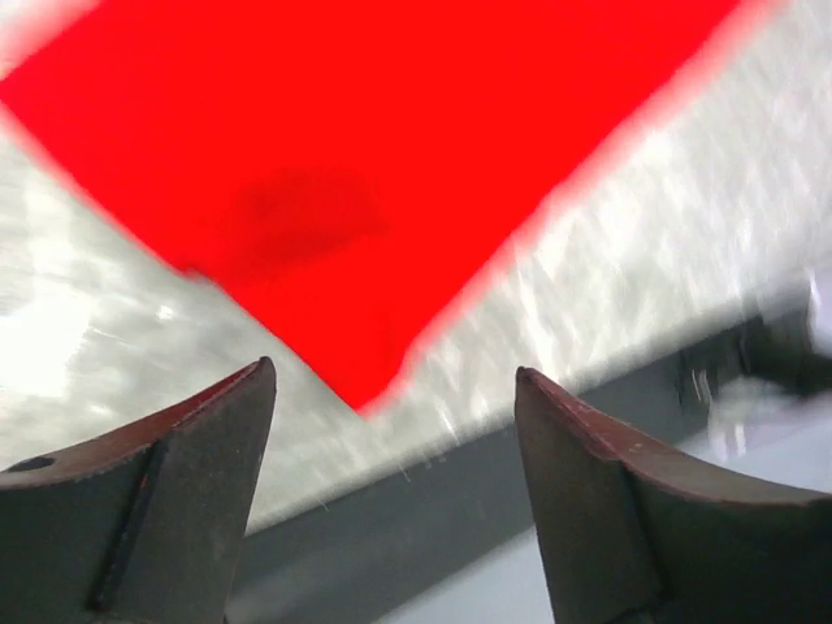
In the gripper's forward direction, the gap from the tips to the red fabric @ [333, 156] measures 143 millimetres.
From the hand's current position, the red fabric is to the left.
